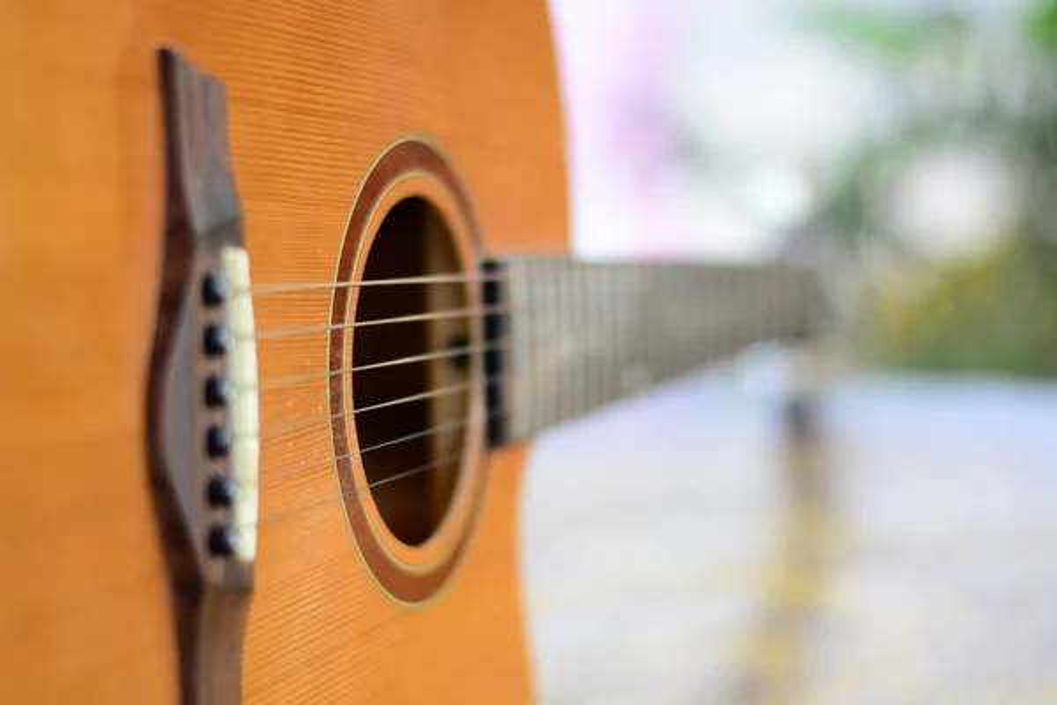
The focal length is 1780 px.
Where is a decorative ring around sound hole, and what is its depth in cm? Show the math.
Location: (439, 425)
Edge pixels: (407, 140), (411, 601)
Apparent span = sqrt((411 - 407)^2 + (601 - 140)^2) = 461 px
True span: about 14.0 cm
Depth = focal length * true span / apparent span = 1780 * 14.0 / 461 = 54.1 cm
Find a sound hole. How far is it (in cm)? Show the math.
Location: (391, 388)
Edge pixels: (409, 543), (413, 198)
Apparent span = sqrt((413 - 409)^2 + (543 - 198)^2) = 345 px
True span: about 10.7 cm
Depth = focal length * true span / apparent span = 1780 * 10.7 / 345 = 55.2 cm
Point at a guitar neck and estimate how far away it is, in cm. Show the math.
Location: (624, 328)
Edge pixels: (487, 360), (818, 289)
Apparent span = sqrt((818 - 487)^2 + (360 - 289)^2) = 339 px
True span: about 12.7 cm
Depth = focal length * true span / apparent span = 1780 * 12.7 / 339 = 66.7 cm
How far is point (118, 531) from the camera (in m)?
0.380
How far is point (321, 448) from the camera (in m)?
0.450
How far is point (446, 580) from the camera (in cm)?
52.2
